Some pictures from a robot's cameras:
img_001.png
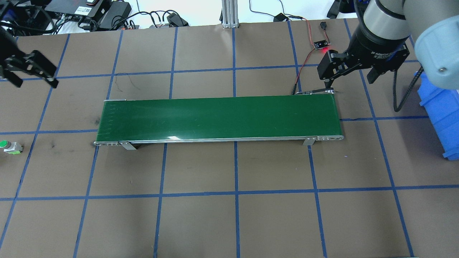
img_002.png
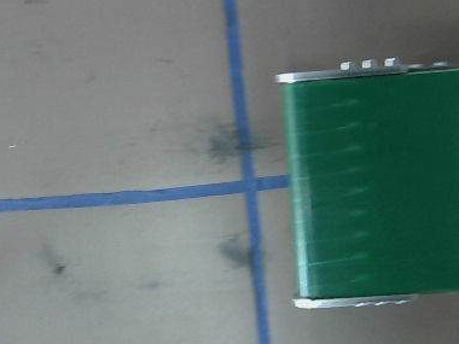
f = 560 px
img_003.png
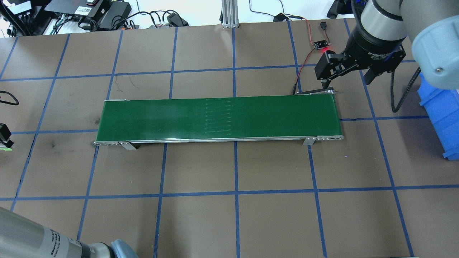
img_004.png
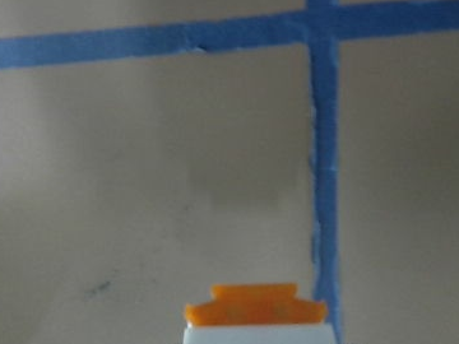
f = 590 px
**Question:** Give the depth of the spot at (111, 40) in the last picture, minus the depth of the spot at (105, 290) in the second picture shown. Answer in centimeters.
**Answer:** -27.5

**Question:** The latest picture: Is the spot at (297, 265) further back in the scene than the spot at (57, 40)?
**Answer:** yes

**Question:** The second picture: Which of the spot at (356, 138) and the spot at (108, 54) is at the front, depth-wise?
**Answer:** spot at (356, 138)

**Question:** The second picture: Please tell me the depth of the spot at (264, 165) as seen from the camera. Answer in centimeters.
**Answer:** 44.3

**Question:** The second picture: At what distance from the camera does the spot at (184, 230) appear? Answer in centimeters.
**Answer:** 45.2

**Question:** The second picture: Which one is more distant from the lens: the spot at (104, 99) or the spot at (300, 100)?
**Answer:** spot at (104, 99)

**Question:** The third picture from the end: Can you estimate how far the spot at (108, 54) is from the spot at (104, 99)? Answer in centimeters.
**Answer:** 3.4

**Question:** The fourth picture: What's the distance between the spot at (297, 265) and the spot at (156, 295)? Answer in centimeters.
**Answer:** 5.5

